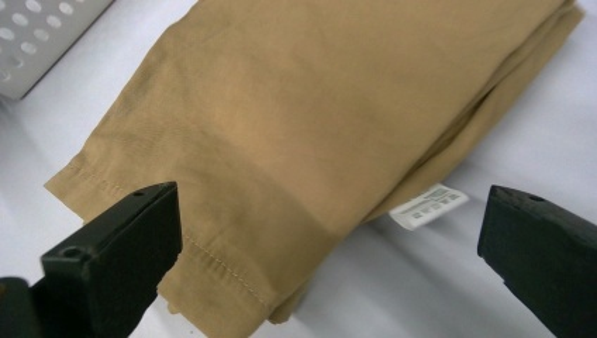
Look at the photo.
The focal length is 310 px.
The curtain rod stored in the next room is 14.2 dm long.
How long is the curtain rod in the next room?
14.2 dm

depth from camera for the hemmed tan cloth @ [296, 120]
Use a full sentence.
The photo places the hemmed tan cloth @ [296, 120] at a depth of 14.0 cm.

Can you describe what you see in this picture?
A folded tan cloth with a small white label lies on a white surface between your dark gripper fingers, with part of a perforated container in the corner.

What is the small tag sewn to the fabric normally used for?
Giving care or product information

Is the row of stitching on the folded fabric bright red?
No, the stitching is a pale, light colour.

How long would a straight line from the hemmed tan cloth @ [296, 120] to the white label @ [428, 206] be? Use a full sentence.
The estimated distance from the white label @ [428, 206] to the hemmed tan cloth @ [296, 120] is 6.7 cm.

